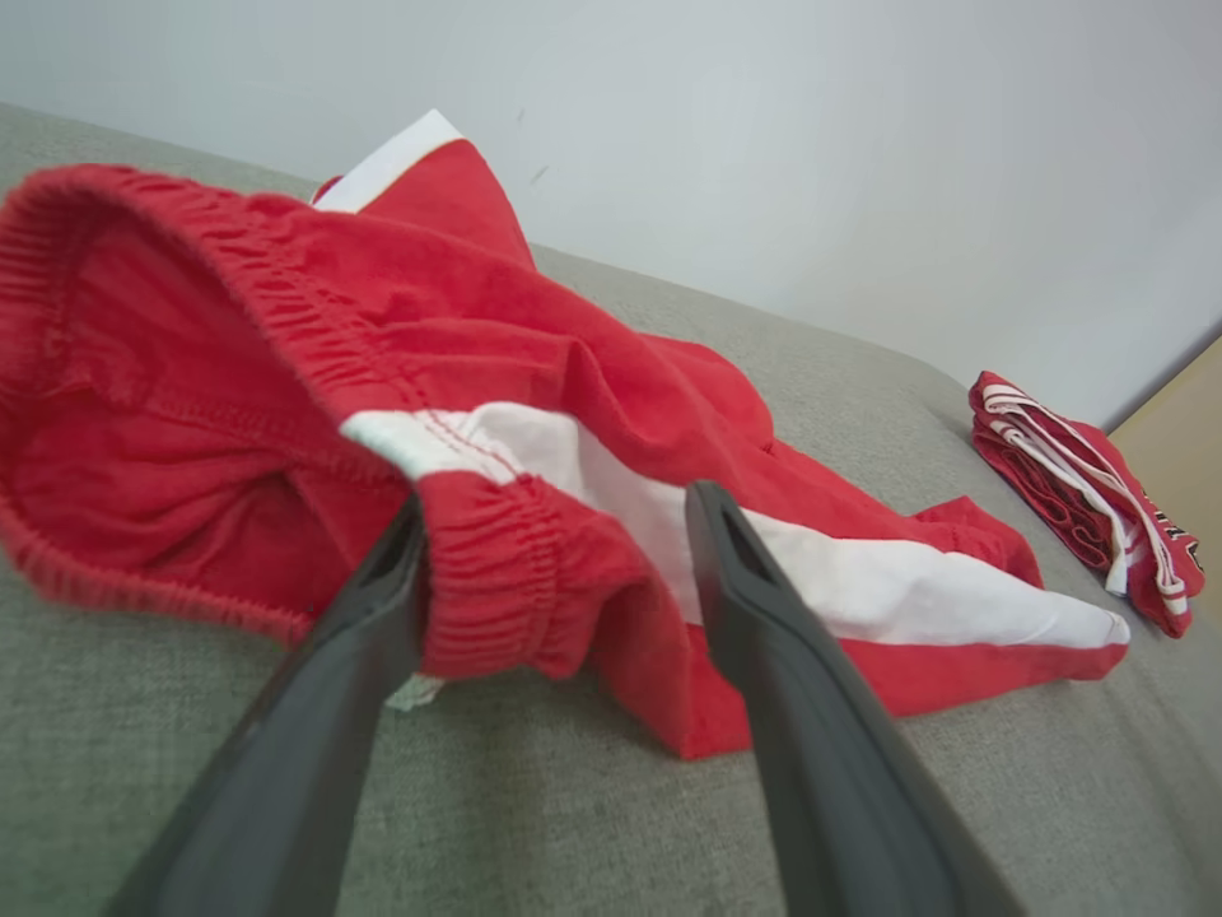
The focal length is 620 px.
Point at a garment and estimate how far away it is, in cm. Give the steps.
Location: (1058, 460)
Edges: (978, 376), (1187, 598)
Span in pixels = √((1187 − 978)² + (598 − 376)²) = 305 px
Real span ≈ 16.3 cm
Distance = focal length × real span / span in pixels = 620 × 16.3 / 305 = 33.1 cm
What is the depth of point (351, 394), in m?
0.10
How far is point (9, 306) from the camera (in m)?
0.10
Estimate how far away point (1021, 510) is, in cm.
34.3
